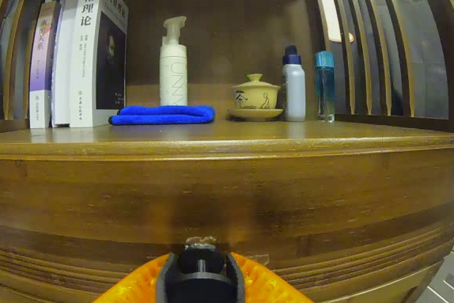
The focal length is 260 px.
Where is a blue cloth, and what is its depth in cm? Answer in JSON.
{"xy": [135, 115], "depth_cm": 35.6}
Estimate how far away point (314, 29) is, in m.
0.473
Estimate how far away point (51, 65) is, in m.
0.327
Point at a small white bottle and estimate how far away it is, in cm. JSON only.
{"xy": [174, 51], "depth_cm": 37.7}
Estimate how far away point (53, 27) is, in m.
0.310
